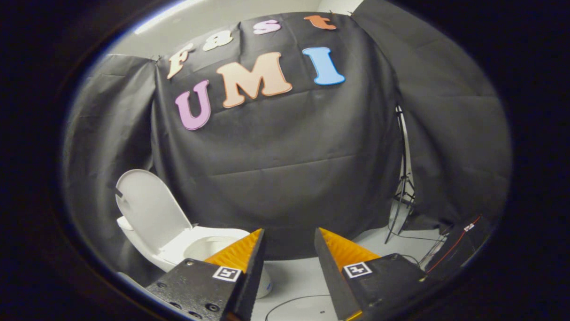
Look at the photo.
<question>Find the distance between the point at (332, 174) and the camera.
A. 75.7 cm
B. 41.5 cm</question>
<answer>A</answer>
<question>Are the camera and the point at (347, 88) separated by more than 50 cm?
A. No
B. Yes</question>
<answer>B</answer>
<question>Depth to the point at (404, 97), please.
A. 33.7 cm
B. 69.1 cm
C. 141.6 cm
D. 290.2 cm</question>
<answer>B</answer>
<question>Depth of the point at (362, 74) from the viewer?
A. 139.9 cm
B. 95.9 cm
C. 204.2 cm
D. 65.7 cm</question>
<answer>D</answer>
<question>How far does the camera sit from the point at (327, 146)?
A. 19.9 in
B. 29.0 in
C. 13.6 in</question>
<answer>B</answer>
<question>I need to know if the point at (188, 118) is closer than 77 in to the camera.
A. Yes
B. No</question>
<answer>A</answer>
